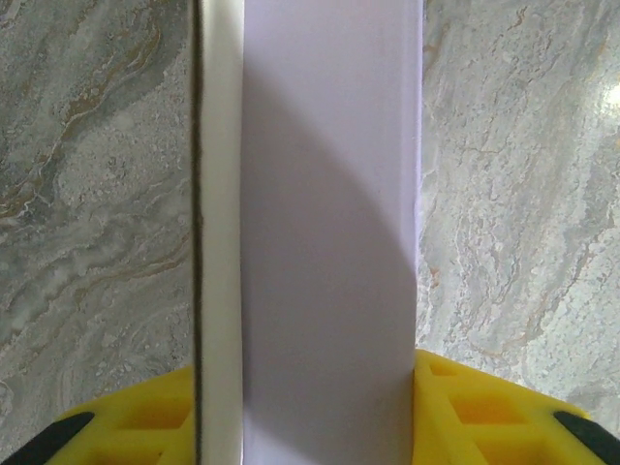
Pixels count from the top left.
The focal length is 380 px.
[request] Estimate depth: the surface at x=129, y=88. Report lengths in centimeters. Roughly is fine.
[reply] About 24 centimeters
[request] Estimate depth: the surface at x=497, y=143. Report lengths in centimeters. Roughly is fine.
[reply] About 21 centimeters
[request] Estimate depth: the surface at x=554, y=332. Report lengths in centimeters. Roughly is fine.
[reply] About 21 centimeters
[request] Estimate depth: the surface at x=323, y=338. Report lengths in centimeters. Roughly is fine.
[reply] About 8 centimeters
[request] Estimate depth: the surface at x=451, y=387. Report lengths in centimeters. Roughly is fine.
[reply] About 7 centimeters
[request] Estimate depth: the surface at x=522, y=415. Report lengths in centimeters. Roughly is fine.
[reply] About 6 centimeters
